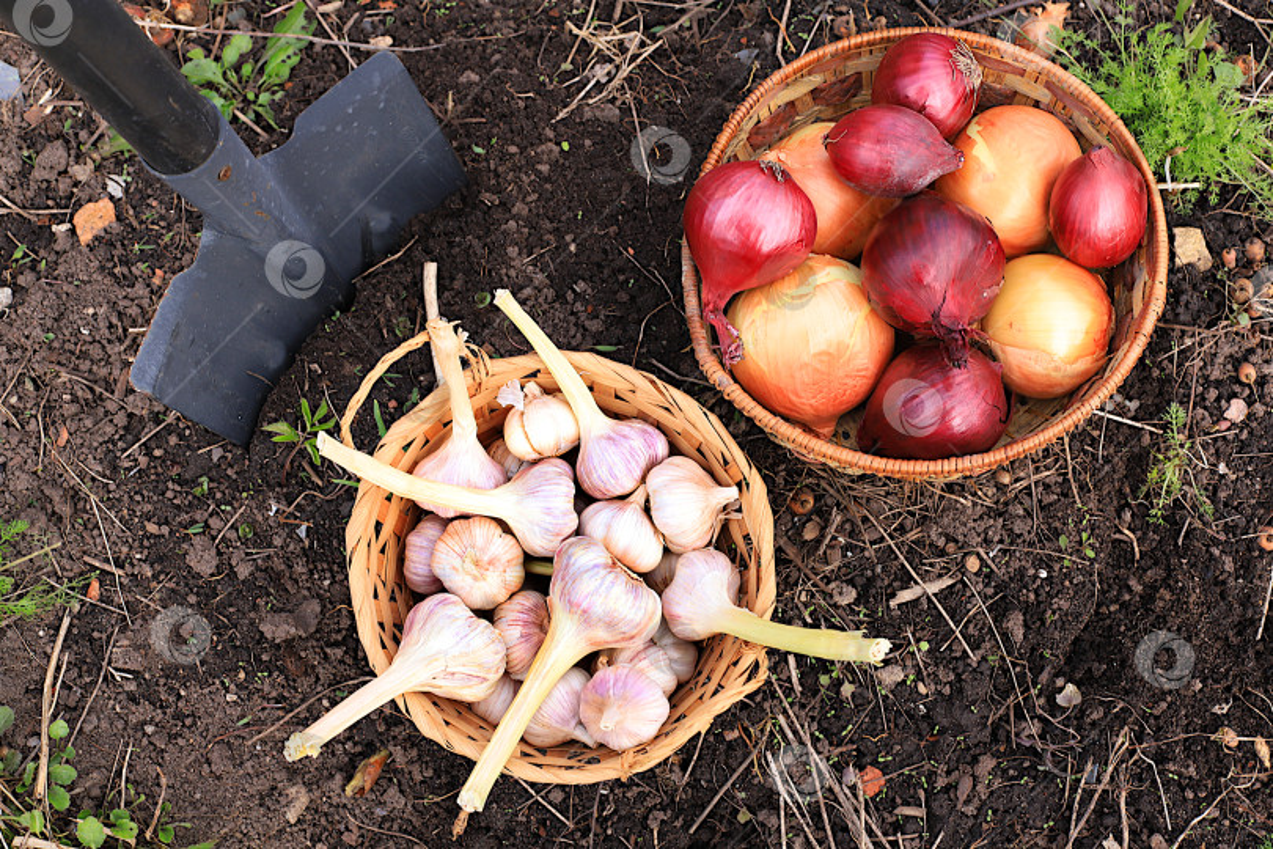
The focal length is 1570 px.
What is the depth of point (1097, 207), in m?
0.81
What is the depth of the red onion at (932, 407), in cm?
80.7
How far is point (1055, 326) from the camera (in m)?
0.82
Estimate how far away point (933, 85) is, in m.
0.82
